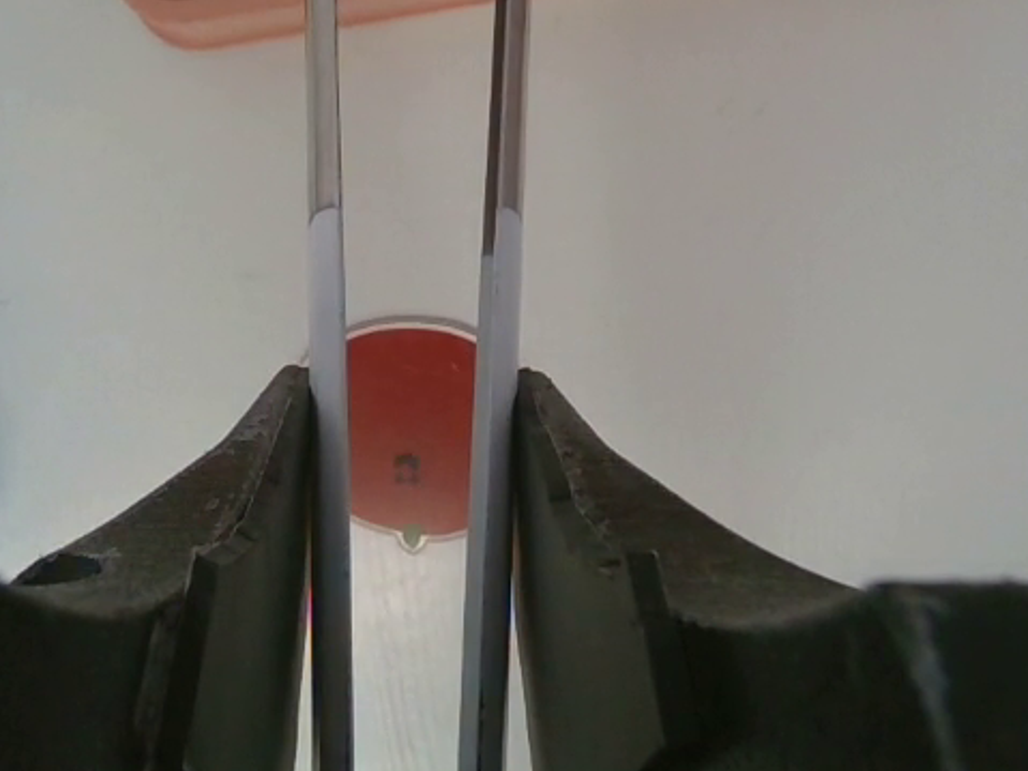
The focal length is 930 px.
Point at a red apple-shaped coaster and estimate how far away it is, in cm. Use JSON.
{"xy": [410, 357], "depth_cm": 32.4}
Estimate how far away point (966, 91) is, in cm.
30.8
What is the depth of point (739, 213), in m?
0.315
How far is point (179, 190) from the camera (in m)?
0.313
